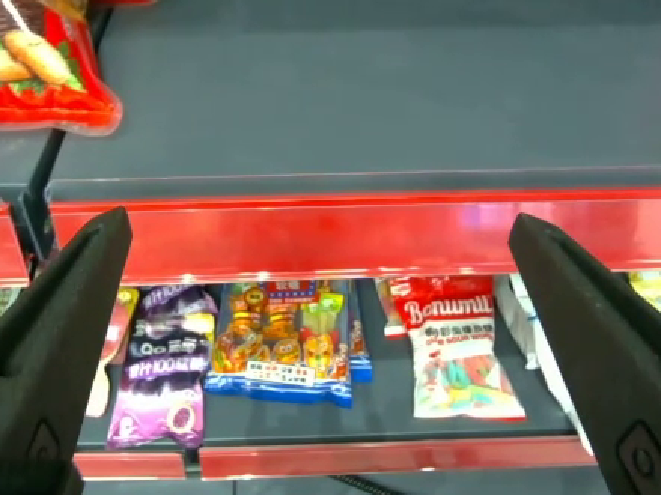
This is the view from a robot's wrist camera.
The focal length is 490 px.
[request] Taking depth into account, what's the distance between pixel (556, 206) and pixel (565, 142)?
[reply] 3.8 cm.
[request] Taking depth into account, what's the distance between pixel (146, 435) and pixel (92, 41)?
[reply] 38.9 cm.
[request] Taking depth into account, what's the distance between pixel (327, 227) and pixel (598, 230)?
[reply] 12.1 cm.
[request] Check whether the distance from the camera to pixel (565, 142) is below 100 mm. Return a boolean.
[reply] False
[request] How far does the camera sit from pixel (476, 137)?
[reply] 23.7 cm.
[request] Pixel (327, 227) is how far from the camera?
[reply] 21.4 cm.
